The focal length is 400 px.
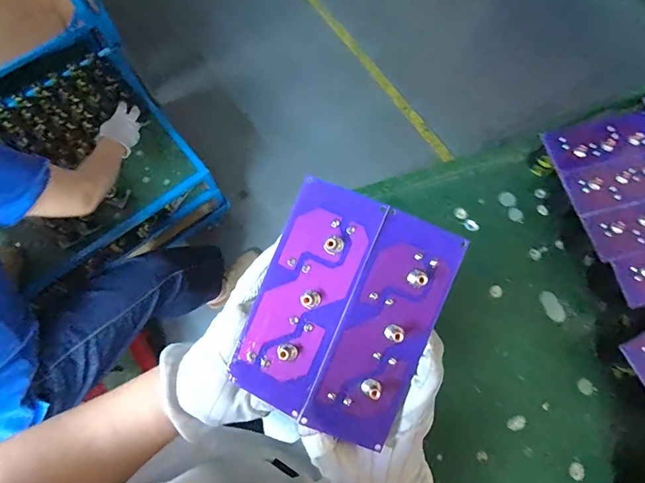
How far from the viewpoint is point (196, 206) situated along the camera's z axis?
128.4 centimetres

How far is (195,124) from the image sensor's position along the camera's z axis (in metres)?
1.743

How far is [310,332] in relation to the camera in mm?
241

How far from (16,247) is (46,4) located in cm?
62.7

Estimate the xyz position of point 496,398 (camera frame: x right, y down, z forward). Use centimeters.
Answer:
(19.2, 17.3, 44.4)

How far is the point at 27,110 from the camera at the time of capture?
1147mm

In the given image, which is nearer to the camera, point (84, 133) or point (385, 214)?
point (385, 214)

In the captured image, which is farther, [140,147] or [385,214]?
[140,147]

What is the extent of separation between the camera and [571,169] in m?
0.472

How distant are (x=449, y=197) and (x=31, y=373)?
2.573 feet

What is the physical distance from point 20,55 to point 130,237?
560mm

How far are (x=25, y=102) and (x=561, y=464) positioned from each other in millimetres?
1463

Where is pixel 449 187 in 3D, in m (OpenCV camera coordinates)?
(0.160, -0.068, 0.508)

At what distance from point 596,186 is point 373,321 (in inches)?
14.86

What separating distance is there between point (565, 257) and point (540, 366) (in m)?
0.138

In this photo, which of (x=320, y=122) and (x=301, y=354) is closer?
(x=301, y=354)

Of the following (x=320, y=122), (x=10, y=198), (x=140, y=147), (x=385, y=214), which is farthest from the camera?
(x=320, y=122)

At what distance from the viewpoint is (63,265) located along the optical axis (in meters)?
1.067

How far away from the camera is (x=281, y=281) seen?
24.7cm

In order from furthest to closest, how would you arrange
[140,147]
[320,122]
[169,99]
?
[320,122]
[169,99]
[140,147]

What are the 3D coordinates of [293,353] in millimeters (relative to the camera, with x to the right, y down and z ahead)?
(-18, 67, 242)

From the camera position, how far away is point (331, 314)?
23.8 cm

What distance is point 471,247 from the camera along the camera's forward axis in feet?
1.613
